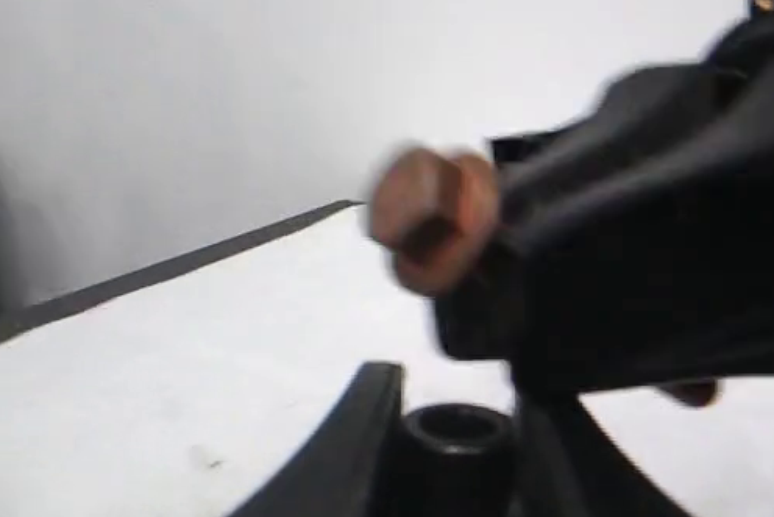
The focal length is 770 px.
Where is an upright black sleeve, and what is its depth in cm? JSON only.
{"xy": [453, 489], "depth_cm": 9.9}
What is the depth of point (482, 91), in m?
0.765
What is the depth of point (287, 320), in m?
0.552
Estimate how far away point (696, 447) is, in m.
0.413
